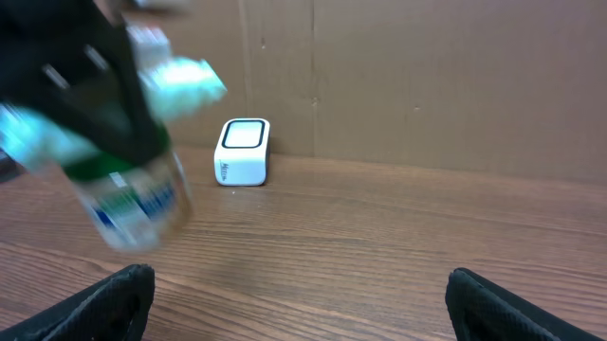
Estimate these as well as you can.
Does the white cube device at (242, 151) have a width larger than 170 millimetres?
No.
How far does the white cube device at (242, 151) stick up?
87 millimetres.
